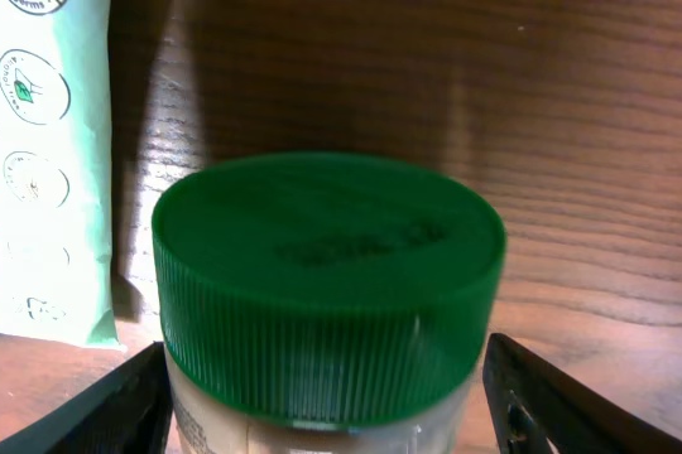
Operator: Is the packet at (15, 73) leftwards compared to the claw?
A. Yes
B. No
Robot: A.
